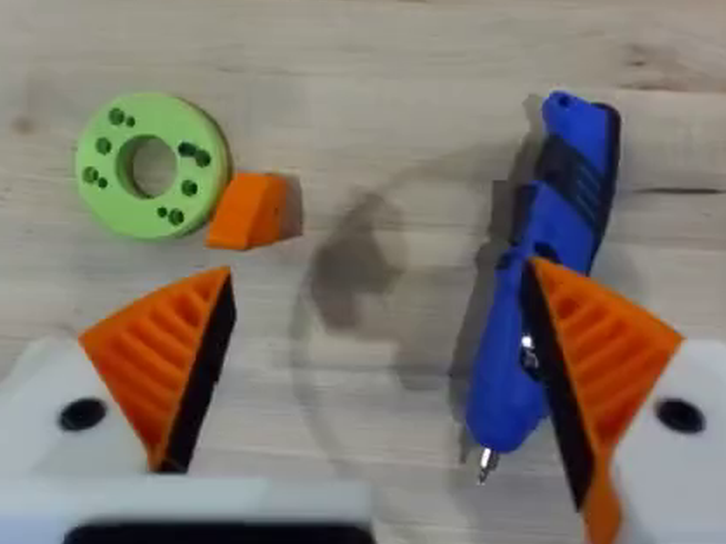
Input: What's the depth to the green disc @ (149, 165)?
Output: I'd estimate 391 mm.
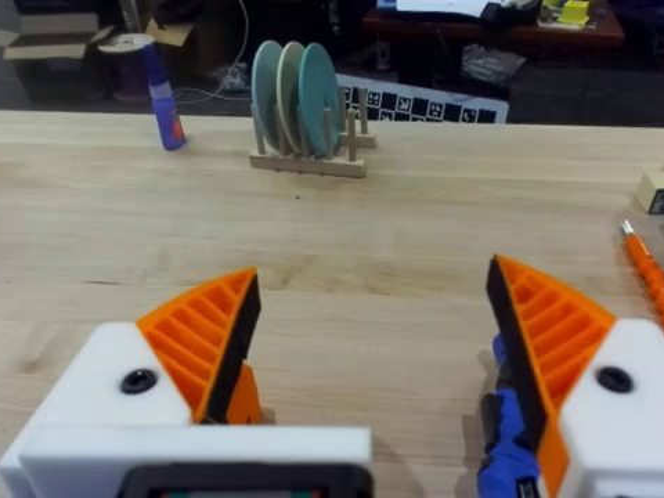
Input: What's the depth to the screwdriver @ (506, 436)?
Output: I'd estimate 266 mm.
